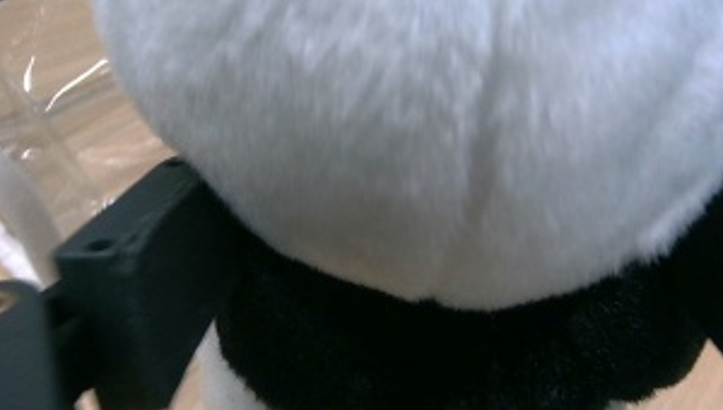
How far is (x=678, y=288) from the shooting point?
8.4 centimetres

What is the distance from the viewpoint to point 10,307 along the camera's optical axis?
6.8cm

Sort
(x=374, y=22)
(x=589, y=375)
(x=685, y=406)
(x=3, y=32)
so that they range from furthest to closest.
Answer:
(x=3, y=32)
(x=685, y=406)
(x=589, y=375)
(x=374, y=22)

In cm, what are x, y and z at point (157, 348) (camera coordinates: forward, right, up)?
(7.3, -2.7, -1.9)

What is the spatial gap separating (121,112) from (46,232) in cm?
18.0

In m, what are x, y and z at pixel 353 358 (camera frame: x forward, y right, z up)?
(0.080, -0.001, -0.023)

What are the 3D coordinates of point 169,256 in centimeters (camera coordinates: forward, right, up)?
(7.6, -2.6, -0.7)

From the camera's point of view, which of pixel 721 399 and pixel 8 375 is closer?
pixel 8 375

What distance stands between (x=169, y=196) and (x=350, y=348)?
0.035 meters

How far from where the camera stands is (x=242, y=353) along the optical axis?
8.9 centimetres

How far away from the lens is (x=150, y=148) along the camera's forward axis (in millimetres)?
290

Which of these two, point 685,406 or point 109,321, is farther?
point 685,406

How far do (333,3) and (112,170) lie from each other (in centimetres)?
25.6

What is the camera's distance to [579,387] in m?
0.076

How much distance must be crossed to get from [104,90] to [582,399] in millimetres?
326

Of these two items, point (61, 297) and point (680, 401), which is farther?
point (680, 401)

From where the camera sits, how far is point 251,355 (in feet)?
0.285

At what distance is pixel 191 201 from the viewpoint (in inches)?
3.18

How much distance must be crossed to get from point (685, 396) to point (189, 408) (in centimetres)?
18.6

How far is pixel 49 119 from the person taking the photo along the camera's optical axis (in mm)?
310

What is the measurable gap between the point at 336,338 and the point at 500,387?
25 mm

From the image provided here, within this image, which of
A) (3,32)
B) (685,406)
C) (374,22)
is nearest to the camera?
(374,22)

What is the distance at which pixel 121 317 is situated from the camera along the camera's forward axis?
0.230 ft
